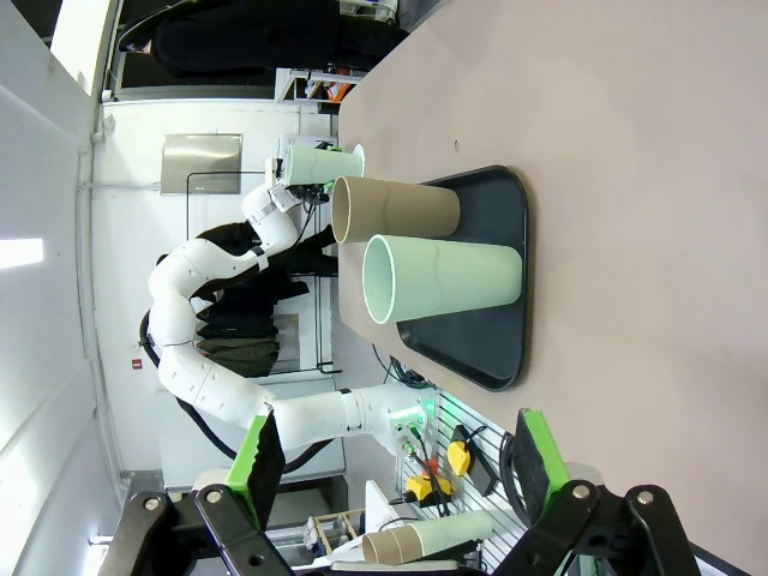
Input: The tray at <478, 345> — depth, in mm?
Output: Its depth is about 549mm.
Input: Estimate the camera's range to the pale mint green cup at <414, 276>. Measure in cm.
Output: That's 39.2cm.
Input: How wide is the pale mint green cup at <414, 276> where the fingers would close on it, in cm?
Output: Maybe 7.2cm.
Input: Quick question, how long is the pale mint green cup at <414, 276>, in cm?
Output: My estimate is 16.9cm.
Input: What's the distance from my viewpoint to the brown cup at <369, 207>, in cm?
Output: 50.7cm or so.
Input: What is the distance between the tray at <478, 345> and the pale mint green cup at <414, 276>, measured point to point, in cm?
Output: Best guess: 19.7cm.
